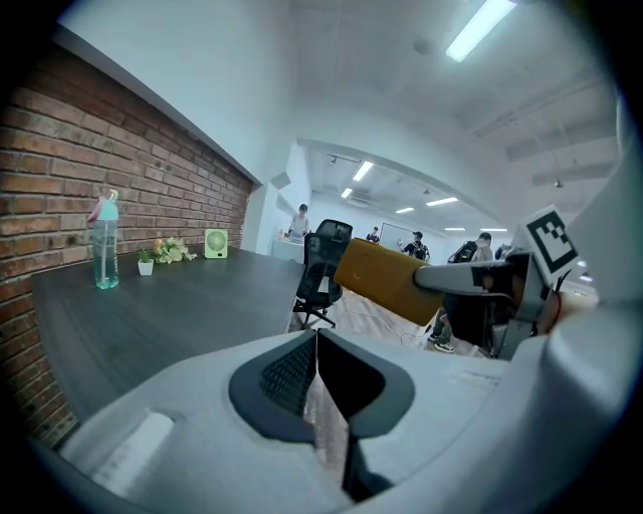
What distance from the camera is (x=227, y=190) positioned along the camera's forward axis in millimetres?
1159

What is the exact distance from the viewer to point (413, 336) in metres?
1.792

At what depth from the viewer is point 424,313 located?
155 millimetres

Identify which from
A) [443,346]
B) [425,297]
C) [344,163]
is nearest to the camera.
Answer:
[425,297]

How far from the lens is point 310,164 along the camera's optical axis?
13.191 feet

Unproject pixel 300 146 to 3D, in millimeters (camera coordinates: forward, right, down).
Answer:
(1802, -236, -1475)

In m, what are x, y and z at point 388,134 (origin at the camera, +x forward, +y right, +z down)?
(1.582, 0.919, -1.585)

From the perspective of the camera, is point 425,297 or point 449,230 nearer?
point 425,297

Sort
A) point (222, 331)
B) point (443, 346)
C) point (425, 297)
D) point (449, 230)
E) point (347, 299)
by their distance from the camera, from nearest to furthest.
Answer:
point (425, 297)
point (222, 331)
point (443, 346)
point (347, 299)
point (449, 230)

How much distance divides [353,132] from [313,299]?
6.700 feet

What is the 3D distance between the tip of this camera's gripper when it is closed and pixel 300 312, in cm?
190.4

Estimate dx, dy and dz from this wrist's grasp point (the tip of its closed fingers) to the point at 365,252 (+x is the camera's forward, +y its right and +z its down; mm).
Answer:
(103, 59, -56)

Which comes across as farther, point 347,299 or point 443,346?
point 347,299

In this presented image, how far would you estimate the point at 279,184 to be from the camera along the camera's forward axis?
70.63 inches

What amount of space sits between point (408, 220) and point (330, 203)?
2.796 m

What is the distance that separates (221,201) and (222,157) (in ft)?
1.183

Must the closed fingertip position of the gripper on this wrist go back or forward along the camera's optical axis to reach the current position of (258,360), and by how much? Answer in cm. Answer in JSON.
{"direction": "back", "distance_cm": 4.6}

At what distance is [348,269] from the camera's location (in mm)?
222

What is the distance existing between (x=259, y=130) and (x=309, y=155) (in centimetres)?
290.7

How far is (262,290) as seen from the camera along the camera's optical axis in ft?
1.808

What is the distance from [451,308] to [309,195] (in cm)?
517.1

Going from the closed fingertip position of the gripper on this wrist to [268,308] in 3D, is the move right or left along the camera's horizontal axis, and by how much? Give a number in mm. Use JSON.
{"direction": "left", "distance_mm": 161}

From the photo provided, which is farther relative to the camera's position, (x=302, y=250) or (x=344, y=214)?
(x=344, y=214)

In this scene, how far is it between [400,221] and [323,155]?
3.325 meters

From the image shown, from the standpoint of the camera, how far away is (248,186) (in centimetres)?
149.6

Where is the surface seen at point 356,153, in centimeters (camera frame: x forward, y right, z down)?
(170.7, 48.5, -130.1)

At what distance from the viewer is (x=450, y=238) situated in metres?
4.404
